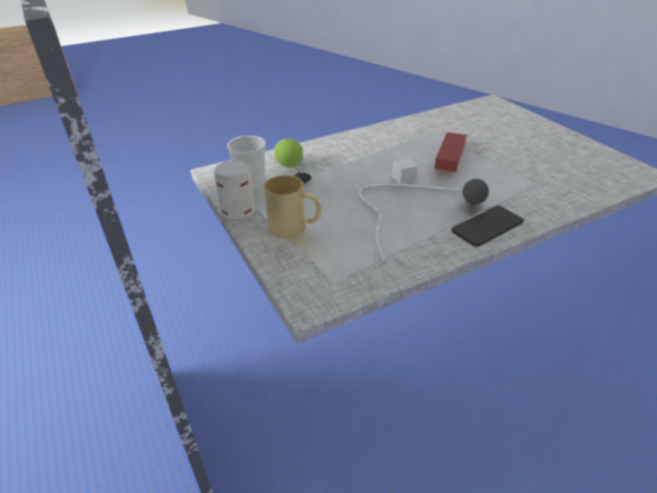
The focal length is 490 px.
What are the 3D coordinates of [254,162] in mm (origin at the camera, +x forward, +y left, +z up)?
(1095, 166, 189)

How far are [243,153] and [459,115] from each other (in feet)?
2.386

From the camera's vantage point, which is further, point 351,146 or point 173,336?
point 173,336

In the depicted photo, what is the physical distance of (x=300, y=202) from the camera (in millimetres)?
964

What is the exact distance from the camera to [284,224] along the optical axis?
976mm

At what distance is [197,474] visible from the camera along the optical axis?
86.7cm

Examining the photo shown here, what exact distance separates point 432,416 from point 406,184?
0.733 meters

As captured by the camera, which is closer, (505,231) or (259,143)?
(505,231)

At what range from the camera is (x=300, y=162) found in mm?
1223

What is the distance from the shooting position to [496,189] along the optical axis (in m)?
1.137

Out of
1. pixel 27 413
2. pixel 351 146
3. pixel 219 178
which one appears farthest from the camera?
pixel 27 413

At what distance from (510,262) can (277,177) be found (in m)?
1.341

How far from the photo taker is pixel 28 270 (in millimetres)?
2010

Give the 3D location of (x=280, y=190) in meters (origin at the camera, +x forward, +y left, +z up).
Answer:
(1.011, 0.100, 0.117)

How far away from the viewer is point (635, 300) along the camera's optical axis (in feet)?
5.984

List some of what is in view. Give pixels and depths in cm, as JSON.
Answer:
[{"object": "mug", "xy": [287, 206], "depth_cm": 95.1}, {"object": "cup", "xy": [250, 157], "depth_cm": 108.3}, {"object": "block", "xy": [451, 151], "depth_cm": 122.3}]

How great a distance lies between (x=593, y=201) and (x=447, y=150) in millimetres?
352

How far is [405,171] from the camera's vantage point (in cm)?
113.7
